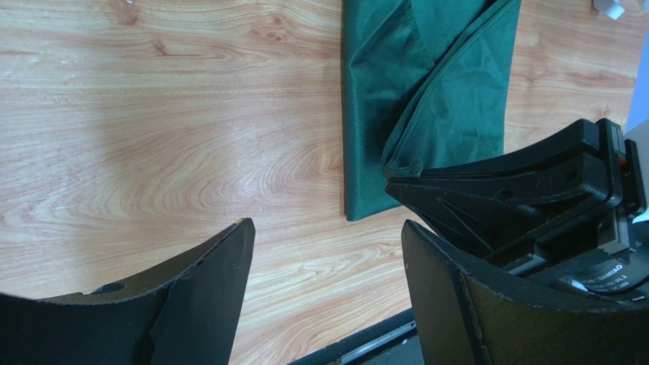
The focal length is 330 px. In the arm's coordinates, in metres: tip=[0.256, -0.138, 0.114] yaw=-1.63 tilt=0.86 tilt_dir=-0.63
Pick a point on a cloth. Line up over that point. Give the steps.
Cloth: pixel (429, 47)
Spot straight below the gripper: (250, 187)
Error right in the picture ≈ 0.170 m
Error up in the picture ≈ 0.116 m
Picture right, in the arm's axes = (cos(yaw), sin(yaw)) = (cos(-1.63), sin(-1.63)) = (-0.059, -0.998)
Picture up, in the arm's axes = (-sin(yaw), cos(yaw)) = (0.998, -0.059)
Move = error right × picture right + error up × picture up = 0.170 × (-0.059, -0.998) + 0.116 × (0.998, -0.059) = (0.106, -0.177) m
New position = tip + move = (0.256, -0.138) + (0.106, -0.177) = (0.362, -0.315) m
Length of the move = √(0.106² + (-0.177)²) = 0.206 m
Already lined up (within 0.02 m)? 0.206 ≥ 0.02, so no
